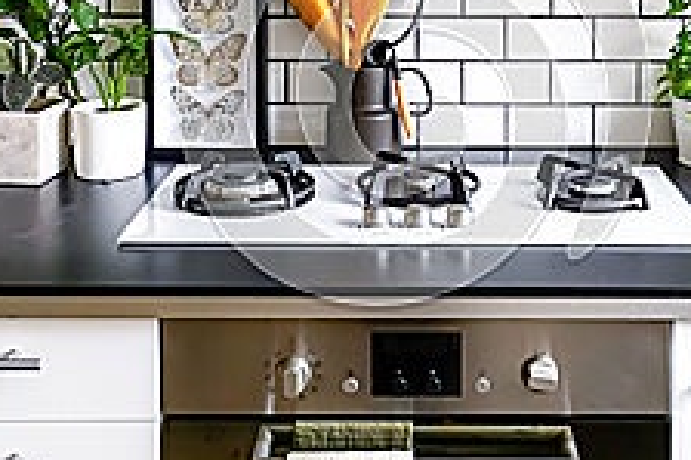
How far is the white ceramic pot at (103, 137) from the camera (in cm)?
253.9
